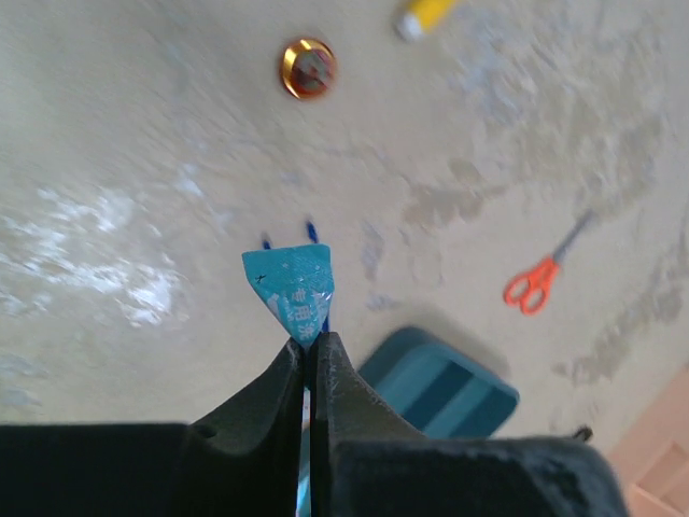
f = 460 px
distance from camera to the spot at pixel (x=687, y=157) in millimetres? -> 360
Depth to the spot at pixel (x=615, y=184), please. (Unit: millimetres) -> 339
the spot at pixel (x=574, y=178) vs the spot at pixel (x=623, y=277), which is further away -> spot at pixel (x=623, y=277)
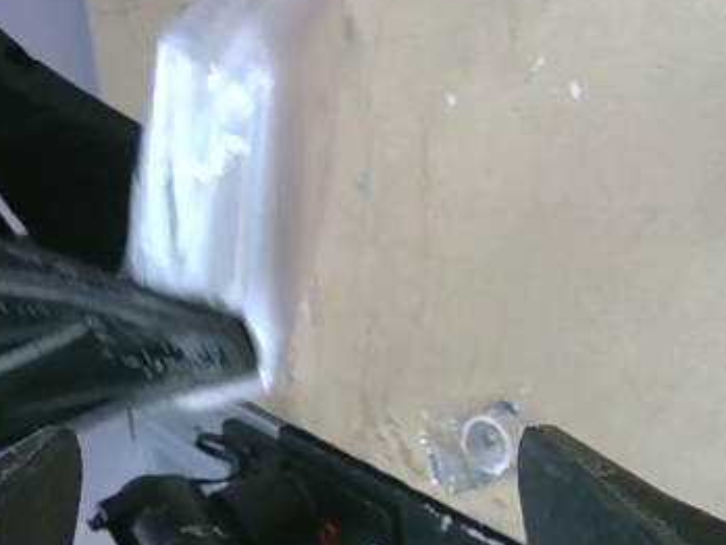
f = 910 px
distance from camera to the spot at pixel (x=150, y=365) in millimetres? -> 194
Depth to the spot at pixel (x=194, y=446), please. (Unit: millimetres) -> 744
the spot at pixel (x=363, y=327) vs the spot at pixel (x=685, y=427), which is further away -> spot at pixel (x=363, y=327)
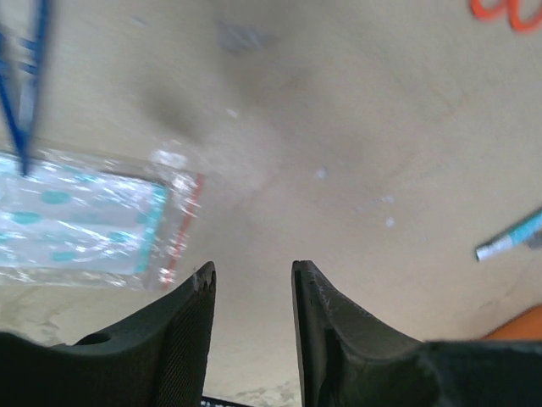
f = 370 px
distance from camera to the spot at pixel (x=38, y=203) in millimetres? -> 183
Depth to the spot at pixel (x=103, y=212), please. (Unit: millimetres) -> 194
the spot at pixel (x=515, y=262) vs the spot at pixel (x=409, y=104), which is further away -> spot at pixel (x=515, y=262)
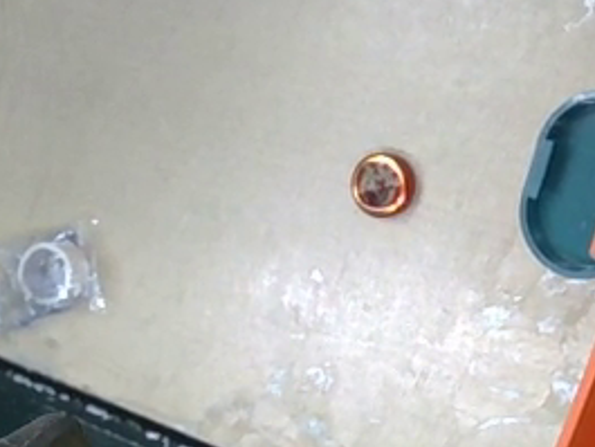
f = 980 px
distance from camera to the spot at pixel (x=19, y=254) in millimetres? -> 507
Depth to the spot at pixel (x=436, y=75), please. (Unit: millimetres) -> 385
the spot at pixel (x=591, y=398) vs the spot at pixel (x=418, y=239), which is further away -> spot at pixel (x=418, y=239)
